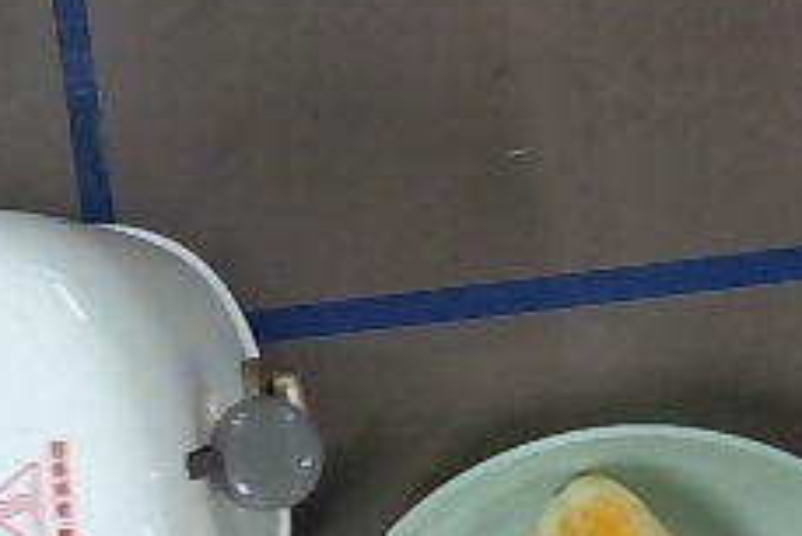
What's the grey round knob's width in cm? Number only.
2.4

